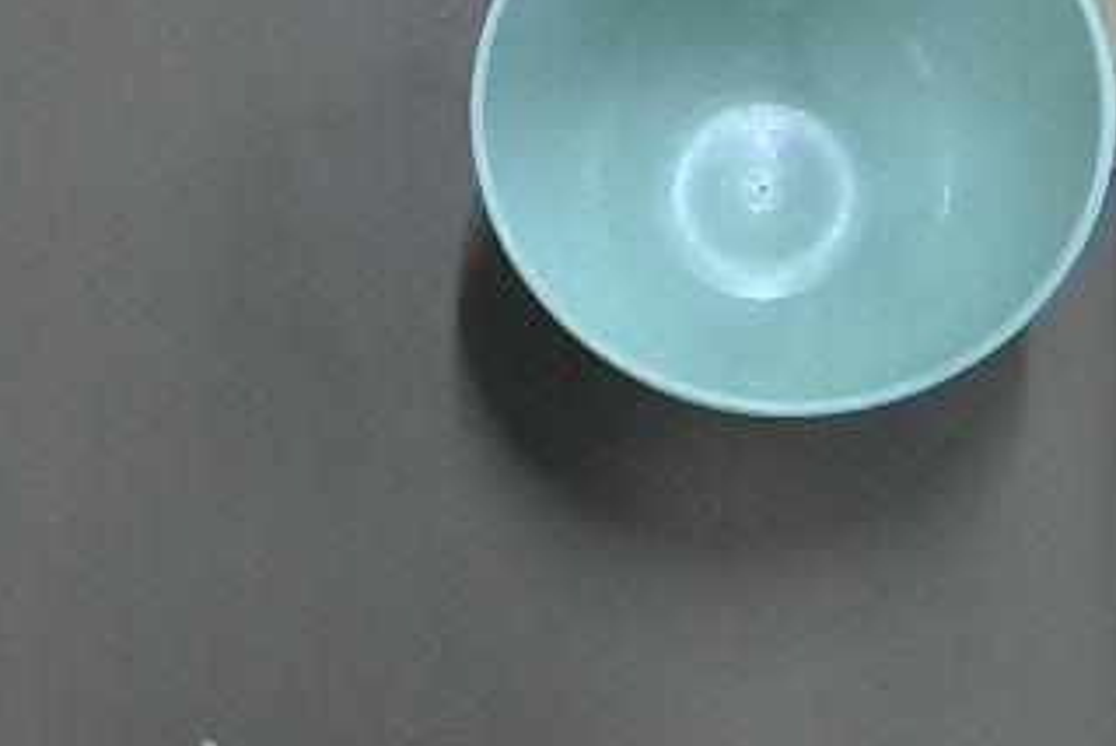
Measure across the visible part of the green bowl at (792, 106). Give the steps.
Physical size ≈ 13.4 cm
Edge pixels: (470, 115), (1114, 115)
Size in pixels = 1114 - 470 = 644 px
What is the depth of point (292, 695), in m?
0.388
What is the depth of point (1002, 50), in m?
0.360
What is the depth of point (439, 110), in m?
0.407
